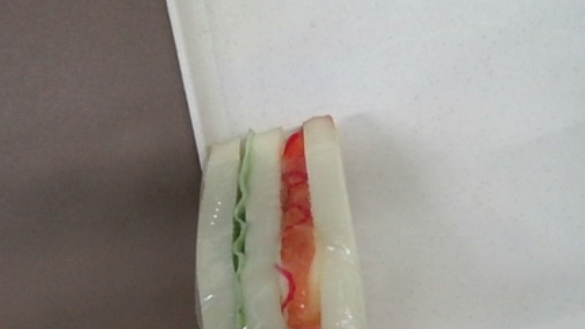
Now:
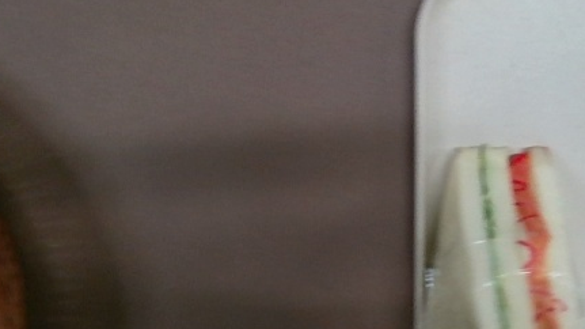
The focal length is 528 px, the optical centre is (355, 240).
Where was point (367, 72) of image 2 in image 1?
[119, 55]
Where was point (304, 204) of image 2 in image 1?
[74, 245]
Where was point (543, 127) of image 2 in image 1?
[369, 103]
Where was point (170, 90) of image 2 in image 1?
out of view
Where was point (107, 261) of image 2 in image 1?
out of view
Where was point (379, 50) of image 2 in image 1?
[129, 23]
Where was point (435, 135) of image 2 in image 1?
[226, 131]
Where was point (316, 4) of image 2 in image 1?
out of view
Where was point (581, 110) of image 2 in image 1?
[415, 76]
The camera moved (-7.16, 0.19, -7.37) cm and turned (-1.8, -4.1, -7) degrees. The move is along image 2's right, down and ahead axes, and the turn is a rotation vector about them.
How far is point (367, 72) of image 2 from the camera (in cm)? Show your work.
Match in image 1: (119, 55)
Lens distortion: small
Corrected for the turn = (119, 55) rotated by (1.8, 4.1, 7) degrees = (185, 17)
Parallax in x = 185 - 367 = -182 px
Pixels from centre = 185 - 355 = -170 px
Depth = (focal length * move right - pixels from centre * move ahead) / parallax = (528 * (-7.16) - (-170) * (-7.37)) / (-182) = (-3780.48 - 1252.9) / (-182) = -5033.38 / (-182) = 27.7 cm
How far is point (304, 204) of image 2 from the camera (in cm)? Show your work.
Match in image 1: (74, 245)
Lens distortion: small
Corrected for the turn = (74, 245) rotated by (1.8, 4.1, 7) degrees = (123, 198)
Parallax in x = 123 - 304 = -181 px
Pixels from centre = 123 - 355 = -232 px
Depth = (focal length * move right - pixels from centre * move ahead) / parallax = (528 * (-7.16) - (-232) * (-7.37)) / (-181) = (-3780.48 - 1709.84) / (-181) = -5490.32 / (-181) = 30.3 cm
